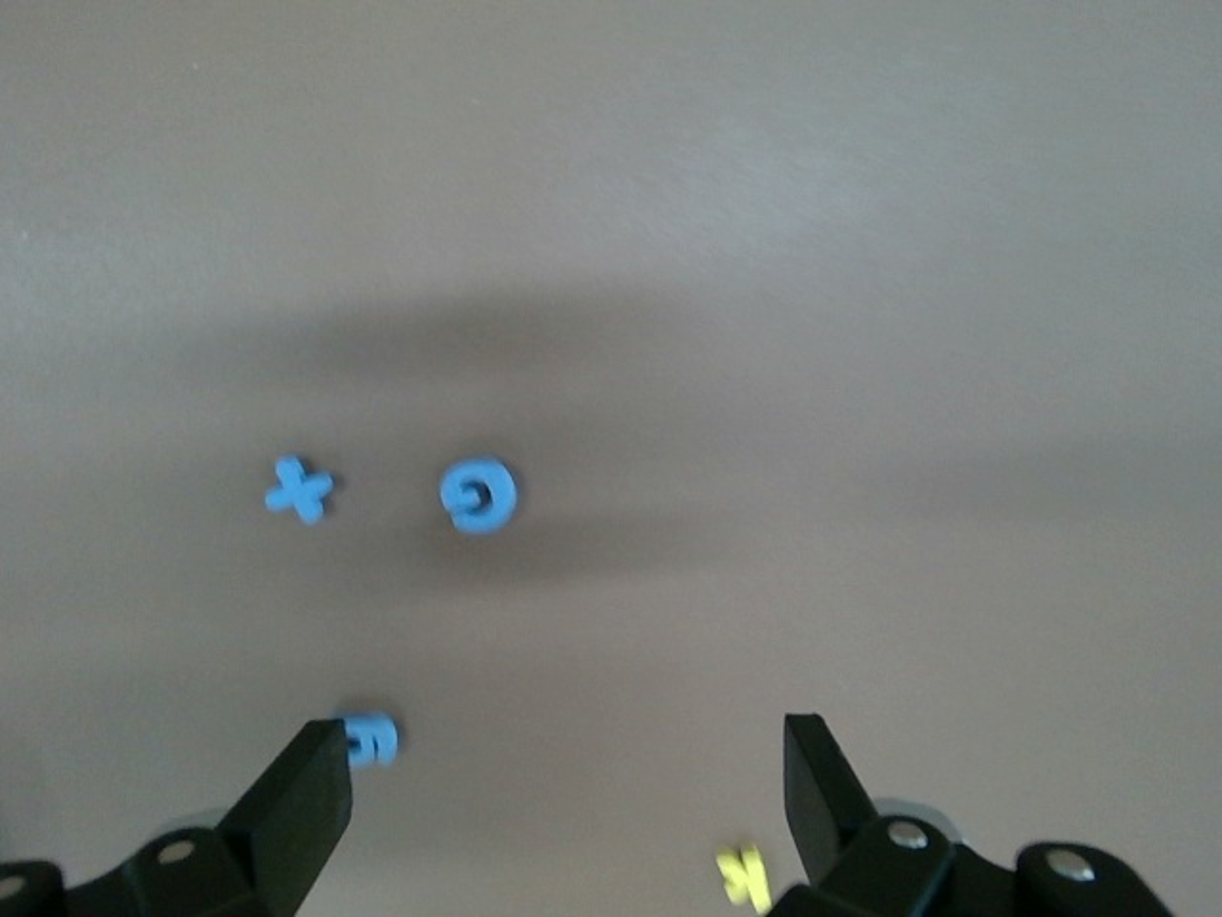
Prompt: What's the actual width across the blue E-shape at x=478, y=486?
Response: 34 mm

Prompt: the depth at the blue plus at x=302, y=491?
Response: 328 mm

